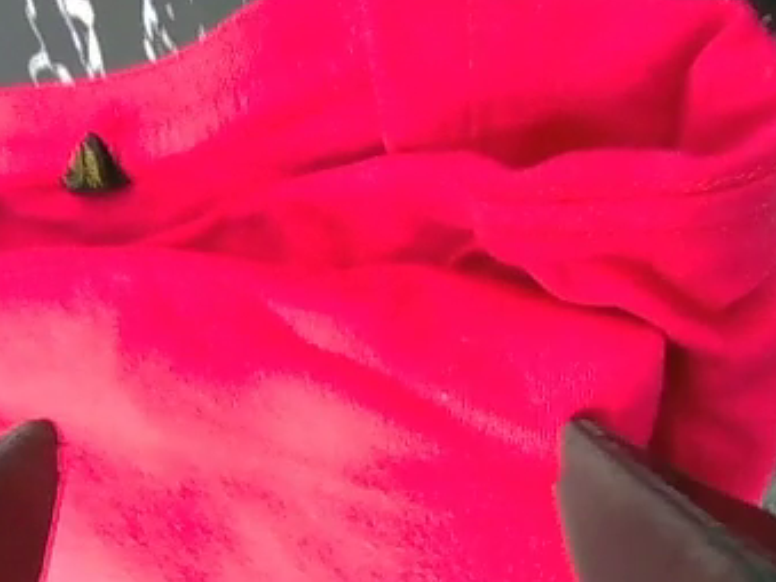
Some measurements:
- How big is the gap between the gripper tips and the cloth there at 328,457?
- 0.015m
